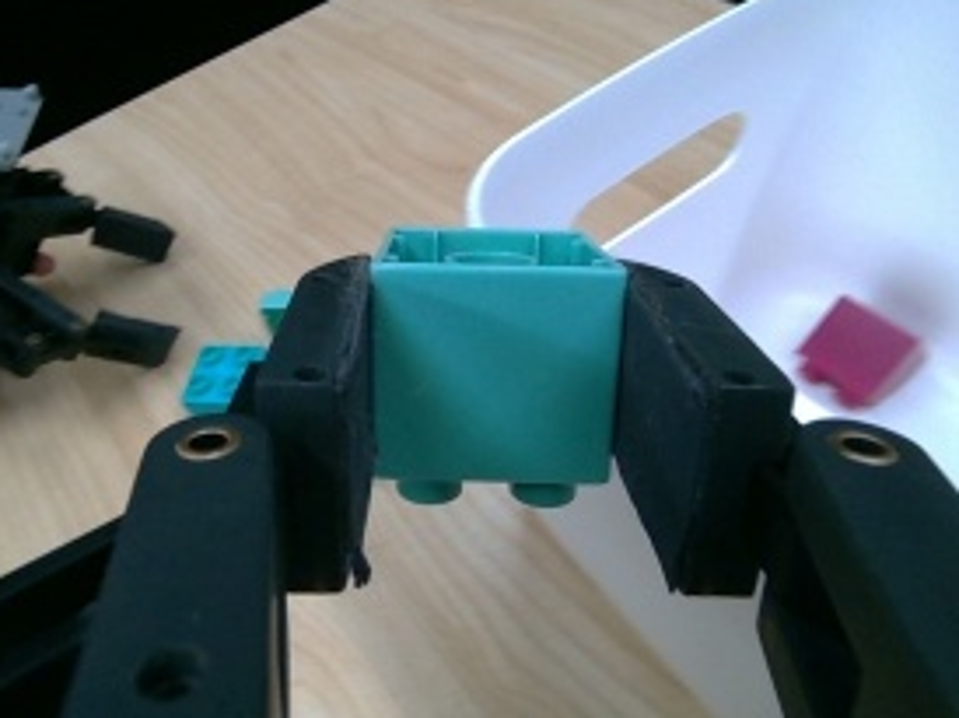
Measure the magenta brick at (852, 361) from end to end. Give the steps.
True size ≈ 3.1 cm
Endpoints: (834, 386), (884, 318)
Size in pixels = √((884 - 834)² + (386 - 318)²) = 84 px
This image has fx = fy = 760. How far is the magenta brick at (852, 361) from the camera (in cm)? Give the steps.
Depth = focal length × true size / size in pixels = 760 × 3.1 / 84 = 28.0 cm
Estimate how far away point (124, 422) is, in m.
0.35
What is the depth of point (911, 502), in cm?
6.2
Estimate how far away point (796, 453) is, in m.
0.07
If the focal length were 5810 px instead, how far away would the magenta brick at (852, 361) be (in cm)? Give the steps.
Depth = focal length × true size / size in pixels = 5810 × 3.1 / 84 = 214.4 cm
